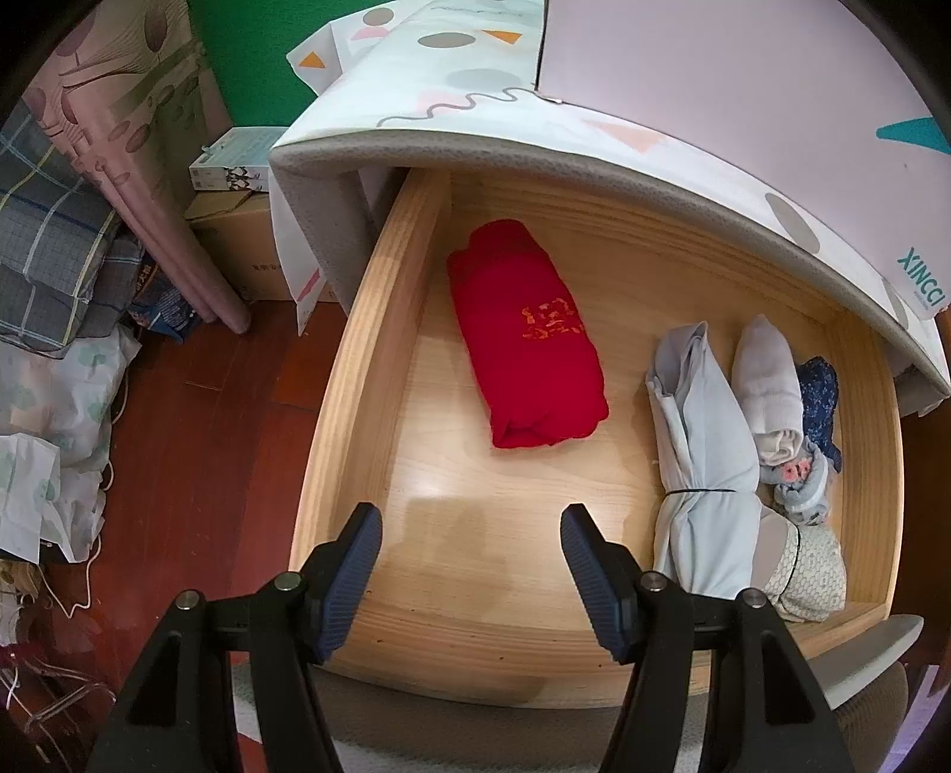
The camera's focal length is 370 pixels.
Tell me the width of the red roll in the real world.
=> 0.061 m
So how far away from us is the wooden drawer in this picture?
=> 0.182 m
